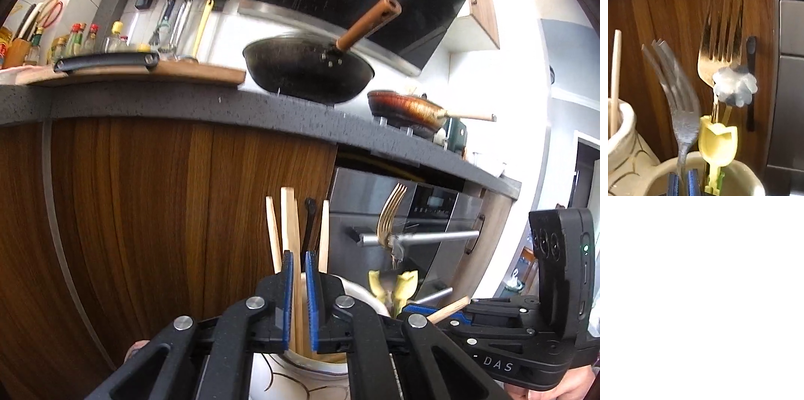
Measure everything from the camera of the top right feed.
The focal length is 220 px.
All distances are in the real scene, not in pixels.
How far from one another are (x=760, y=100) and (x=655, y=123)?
0.706 ft

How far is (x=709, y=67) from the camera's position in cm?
14.4

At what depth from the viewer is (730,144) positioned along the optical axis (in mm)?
125

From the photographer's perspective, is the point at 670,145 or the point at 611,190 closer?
the point at 611,190

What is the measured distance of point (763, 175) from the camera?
0.415 meters

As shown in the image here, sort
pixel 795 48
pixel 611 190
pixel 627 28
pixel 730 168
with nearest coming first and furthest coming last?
pixel 611 190, pixel 730 168, pixel 795 48, pixel 627 28

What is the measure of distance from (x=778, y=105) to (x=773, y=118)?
0.026 m

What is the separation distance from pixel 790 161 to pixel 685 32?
0.938ft

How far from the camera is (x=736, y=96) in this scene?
0.438ft

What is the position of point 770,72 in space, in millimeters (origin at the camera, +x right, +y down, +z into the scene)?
(93, -38, 315)

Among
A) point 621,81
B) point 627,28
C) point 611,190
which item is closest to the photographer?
point 611,190

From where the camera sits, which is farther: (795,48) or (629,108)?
(795,48)

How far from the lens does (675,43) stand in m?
0.341

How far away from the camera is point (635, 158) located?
139 millimetres

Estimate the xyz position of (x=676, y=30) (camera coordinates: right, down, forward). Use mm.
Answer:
(-43, -104, 329)

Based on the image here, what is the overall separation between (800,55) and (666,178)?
0.240 metres

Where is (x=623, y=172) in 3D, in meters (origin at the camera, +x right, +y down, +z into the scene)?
(-0.051, 0.046, 0.127)

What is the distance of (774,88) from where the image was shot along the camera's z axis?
1.064ft

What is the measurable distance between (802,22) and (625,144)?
257 millimetres

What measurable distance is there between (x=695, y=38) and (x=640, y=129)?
24.3 centimetres

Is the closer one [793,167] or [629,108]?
[629,108]

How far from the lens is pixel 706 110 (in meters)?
0.388

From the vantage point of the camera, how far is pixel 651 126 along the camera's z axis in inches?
17.78
